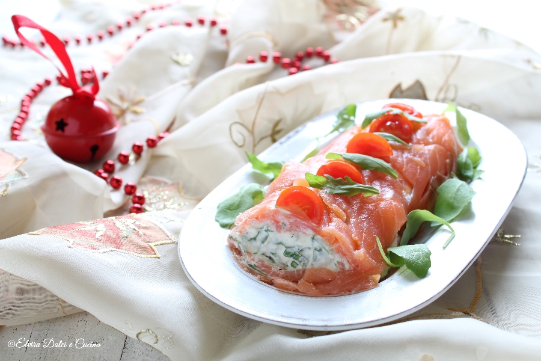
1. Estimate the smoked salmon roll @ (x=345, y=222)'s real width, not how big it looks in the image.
Something like 3.9in.
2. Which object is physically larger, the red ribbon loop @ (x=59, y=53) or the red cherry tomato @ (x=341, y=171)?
In real life, the red ribbon loop.
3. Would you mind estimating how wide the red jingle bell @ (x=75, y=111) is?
Something like 2.3in.
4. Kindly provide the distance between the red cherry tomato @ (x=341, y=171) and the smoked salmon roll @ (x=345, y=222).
Somewhere around 1.6in.
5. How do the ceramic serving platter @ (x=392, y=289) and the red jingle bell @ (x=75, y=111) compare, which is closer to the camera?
That's the ceramic serving platter.
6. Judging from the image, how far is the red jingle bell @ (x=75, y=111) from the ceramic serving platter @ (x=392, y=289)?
Somewhere around 13.9in.
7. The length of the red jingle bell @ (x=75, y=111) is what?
It's 5.8in long.
